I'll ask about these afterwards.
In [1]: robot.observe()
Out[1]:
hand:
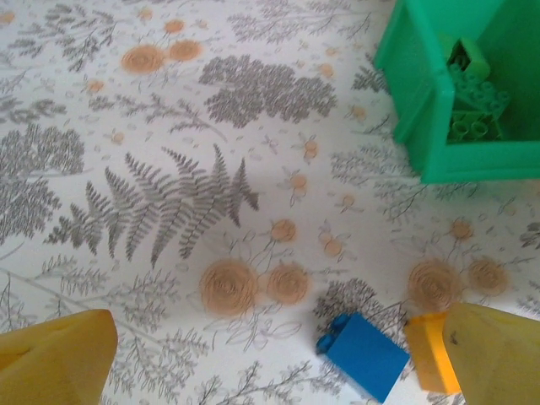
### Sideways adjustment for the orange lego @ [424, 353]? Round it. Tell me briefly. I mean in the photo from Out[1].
Best guess: 9 centimetres right.

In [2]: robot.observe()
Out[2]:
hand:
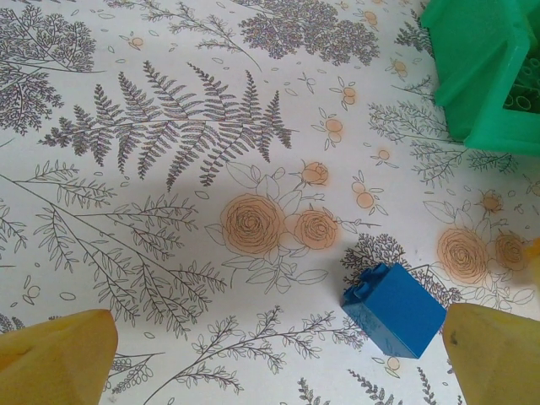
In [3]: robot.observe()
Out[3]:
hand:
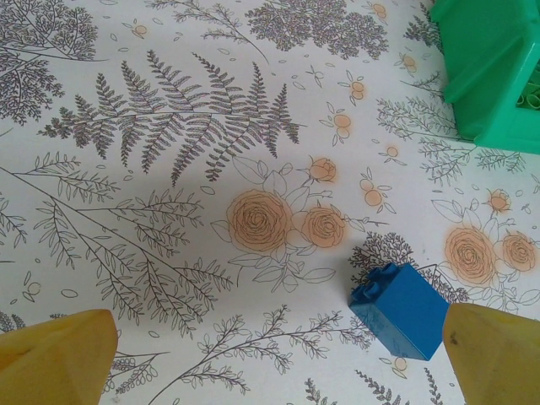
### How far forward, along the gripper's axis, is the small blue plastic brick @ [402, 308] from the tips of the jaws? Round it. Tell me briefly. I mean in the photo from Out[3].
Roughly 6 centimetres.

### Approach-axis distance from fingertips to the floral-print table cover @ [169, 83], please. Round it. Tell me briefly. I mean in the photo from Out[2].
17 centimetres from the fingertips.

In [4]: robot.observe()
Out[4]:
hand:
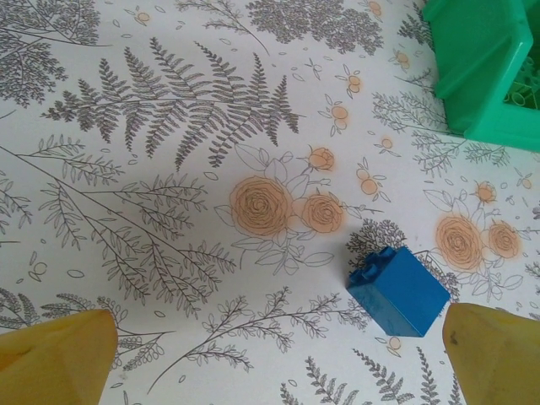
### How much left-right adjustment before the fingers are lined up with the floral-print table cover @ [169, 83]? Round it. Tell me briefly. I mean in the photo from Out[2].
Approximately 8 centimetres left.

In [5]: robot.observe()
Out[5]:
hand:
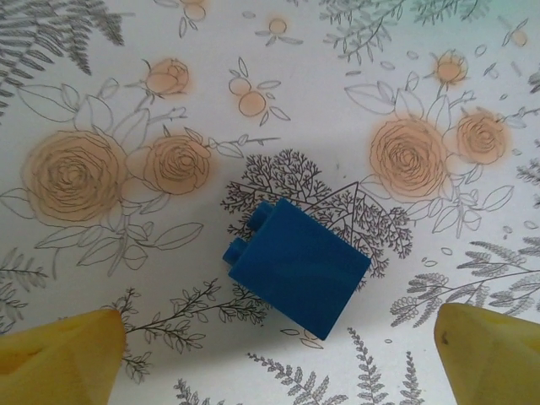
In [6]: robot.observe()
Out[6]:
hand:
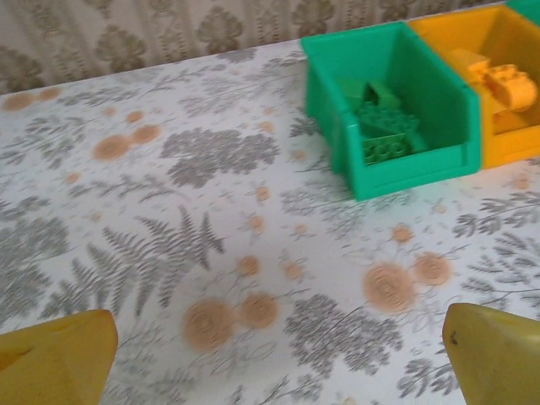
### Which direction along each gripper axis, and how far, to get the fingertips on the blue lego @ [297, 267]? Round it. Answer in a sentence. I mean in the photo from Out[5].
The move is 1 centimetre right, 1 centimetre up and 2 centimetres forward.

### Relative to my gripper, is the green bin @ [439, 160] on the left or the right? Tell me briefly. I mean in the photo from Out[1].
Right!

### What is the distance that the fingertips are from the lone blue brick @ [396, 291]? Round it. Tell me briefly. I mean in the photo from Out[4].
Around 10 centimetres, I'd say.

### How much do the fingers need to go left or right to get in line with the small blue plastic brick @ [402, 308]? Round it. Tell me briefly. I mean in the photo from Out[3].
Maybe 6 centimetres right.

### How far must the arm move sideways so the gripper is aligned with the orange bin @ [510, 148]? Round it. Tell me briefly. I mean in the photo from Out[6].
Probably 21 centimetres right.

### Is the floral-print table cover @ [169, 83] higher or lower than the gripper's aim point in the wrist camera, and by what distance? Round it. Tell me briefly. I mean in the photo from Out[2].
Target offset 5 centimetres up.

